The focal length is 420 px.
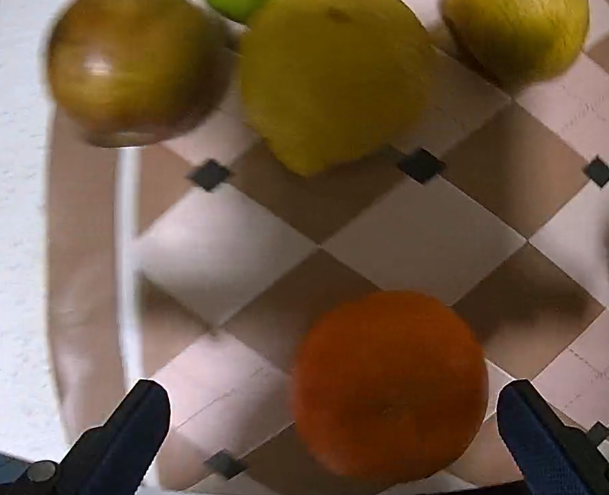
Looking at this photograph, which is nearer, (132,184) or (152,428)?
(152,428)

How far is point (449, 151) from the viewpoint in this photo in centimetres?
14.3

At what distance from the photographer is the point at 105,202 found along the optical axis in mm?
158

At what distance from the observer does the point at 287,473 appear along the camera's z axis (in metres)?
0.143

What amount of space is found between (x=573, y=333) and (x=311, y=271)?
0.104m

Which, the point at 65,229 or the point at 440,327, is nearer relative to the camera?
the point at 440,327

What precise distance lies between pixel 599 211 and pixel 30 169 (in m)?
0.250

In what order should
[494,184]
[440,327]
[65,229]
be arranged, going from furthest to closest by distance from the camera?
[65,229], [494,184], [440,327]

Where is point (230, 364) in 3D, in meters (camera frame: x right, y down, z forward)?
(-0.028, 0.043, 0.148)

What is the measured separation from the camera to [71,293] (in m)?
0.158

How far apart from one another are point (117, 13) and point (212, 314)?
109mm

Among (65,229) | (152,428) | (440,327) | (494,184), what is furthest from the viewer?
(65,229)

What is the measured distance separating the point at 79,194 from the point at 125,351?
0.069 meters

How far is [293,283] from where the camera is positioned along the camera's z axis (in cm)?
14.7

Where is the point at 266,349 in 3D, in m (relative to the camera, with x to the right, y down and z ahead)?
(-0.014, 0.037, 0.147)

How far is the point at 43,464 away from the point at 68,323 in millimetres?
108

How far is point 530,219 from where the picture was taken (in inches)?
5.42

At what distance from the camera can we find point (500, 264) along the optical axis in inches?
5.44

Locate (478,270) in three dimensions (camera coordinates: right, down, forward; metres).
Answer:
(0.062, 0.008, 0.139)

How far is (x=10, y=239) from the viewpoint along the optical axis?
0.540 ft

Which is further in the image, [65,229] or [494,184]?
[65,229]

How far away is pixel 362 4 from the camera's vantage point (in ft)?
0.306

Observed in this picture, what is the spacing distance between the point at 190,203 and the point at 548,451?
14.0 centimetres
